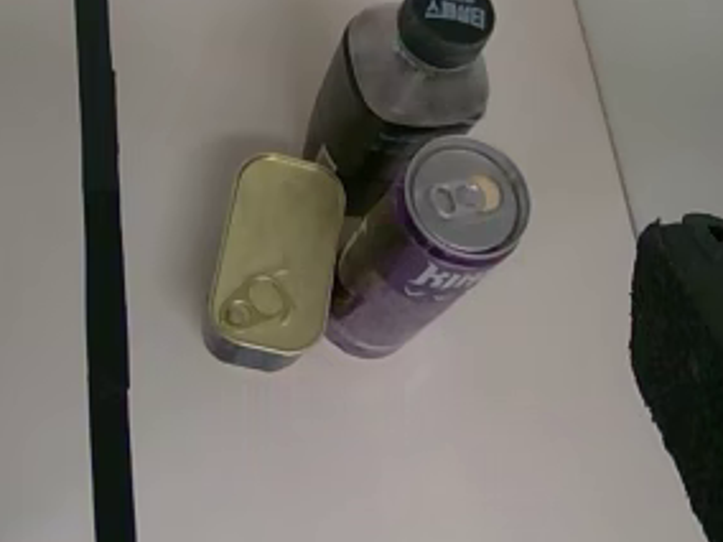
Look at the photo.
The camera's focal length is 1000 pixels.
i need the depth for the gold tin near (281, 232)
(in mm) Answer: 492 mm
For this image, determine the depth of the bottle near (406, 82). (in mm) Answer: 447 mm
How wide is the can near (451, 220) where the fingers would close on it in mm? Answer: 51 mm
